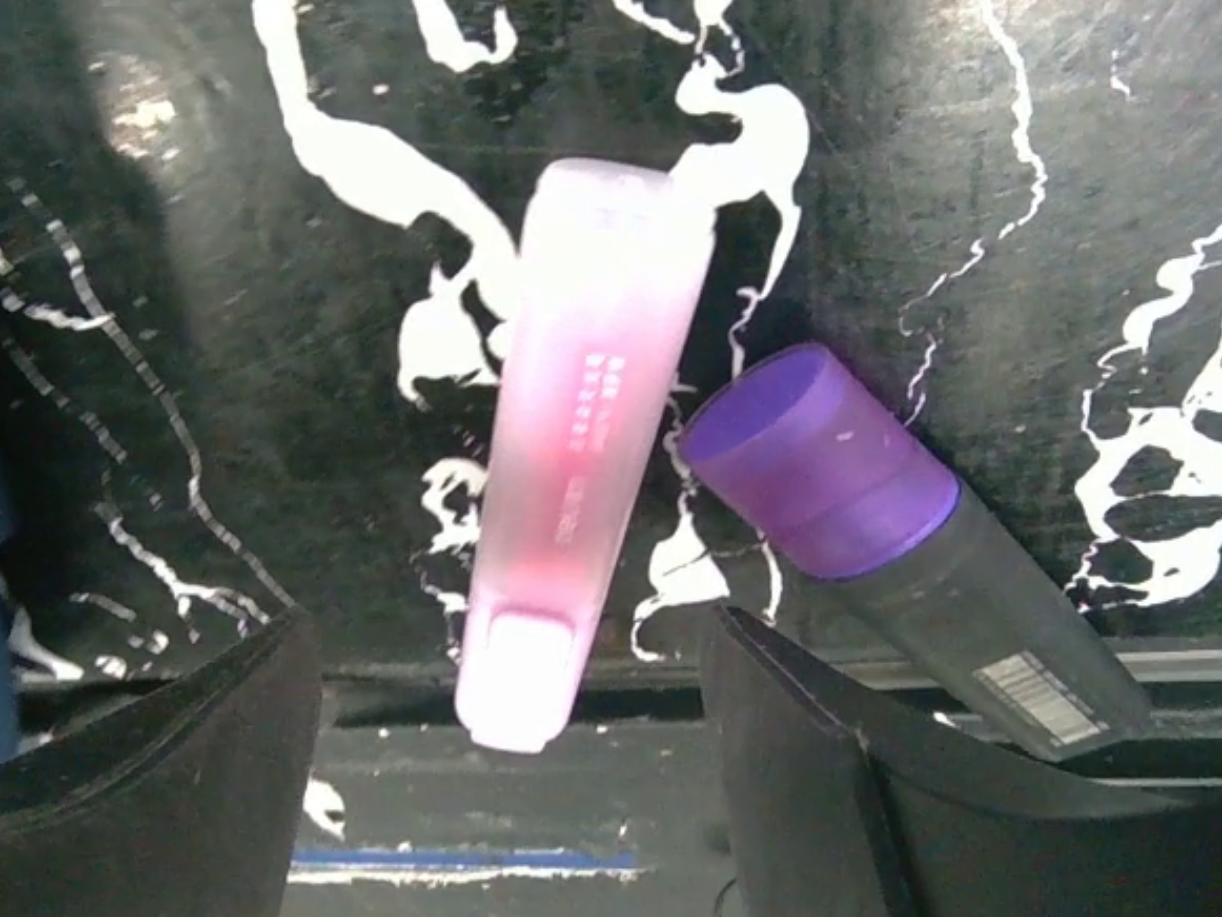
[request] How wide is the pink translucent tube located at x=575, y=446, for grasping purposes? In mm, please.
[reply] About 23 millimetres, judging by the image.
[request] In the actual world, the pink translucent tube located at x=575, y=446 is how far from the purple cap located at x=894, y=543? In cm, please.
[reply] roughly 4.8 centimetres
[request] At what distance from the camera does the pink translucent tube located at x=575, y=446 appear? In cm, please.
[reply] 13.3 centimetres, roughly.
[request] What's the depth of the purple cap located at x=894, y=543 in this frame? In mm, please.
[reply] That's 132 millimetres.
